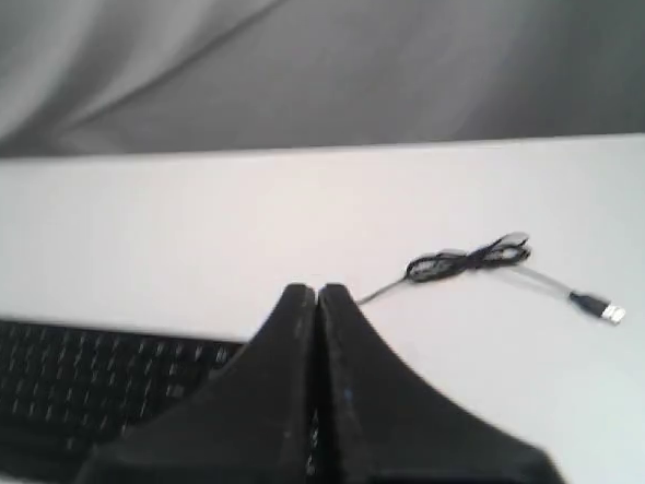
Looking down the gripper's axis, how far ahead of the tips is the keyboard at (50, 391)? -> 29 centimeters
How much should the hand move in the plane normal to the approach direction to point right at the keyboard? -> 22 centimeters left, 25 centimeters down
